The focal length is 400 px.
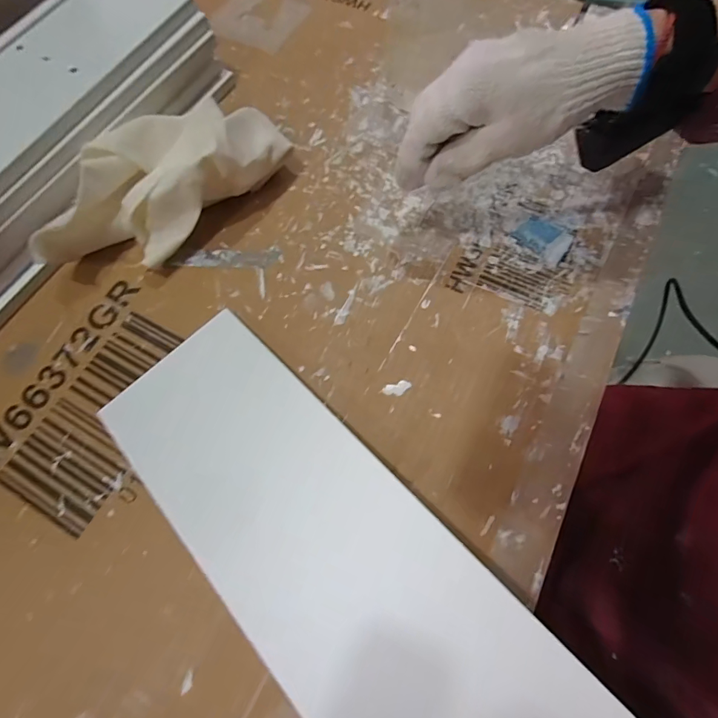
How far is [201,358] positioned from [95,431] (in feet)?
0.31

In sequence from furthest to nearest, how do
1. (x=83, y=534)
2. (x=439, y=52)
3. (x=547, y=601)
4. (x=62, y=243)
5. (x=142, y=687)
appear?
(x=439, y=52) → (x=547, y=601) → (x=62, y=243) → (x=83, y=534) → (x=142, y=687)

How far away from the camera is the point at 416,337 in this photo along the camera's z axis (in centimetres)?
31.3

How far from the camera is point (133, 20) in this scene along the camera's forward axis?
0.36 metres

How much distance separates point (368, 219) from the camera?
14.01 inches

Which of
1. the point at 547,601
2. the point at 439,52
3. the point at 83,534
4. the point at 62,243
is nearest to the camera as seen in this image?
the point at 83,534

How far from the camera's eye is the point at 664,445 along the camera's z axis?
12.44 inches

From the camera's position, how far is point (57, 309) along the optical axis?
1.090 feet

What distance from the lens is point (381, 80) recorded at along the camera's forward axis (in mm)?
412

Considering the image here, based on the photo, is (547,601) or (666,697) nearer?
(666,697)

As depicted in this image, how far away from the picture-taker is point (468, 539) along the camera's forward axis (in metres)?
0.26

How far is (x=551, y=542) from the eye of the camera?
266mm

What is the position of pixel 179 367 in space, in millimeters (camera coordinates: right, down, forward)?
(-135, 7, 300)

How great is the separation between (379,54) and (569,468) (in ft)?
1.46

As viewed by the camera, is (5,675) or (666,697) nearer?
(5,675)

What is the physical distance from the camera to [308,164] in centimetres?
37.9

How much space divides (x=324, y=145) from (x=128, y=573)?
389 millimetres

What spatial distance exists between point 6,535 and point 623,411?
0.49 metres

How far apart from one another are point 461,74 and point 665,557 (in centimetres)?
35.7

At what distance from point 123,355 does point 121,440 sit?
77 millimetres

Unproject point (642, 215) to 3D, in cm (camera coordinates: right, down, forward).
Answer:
(24.7, -12.5, 34.8)

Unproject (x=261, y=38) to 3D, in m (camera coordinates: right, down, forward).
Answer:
(-0.109, -0.359, 0.447)

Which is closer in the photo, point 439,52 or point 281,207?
point 281,207
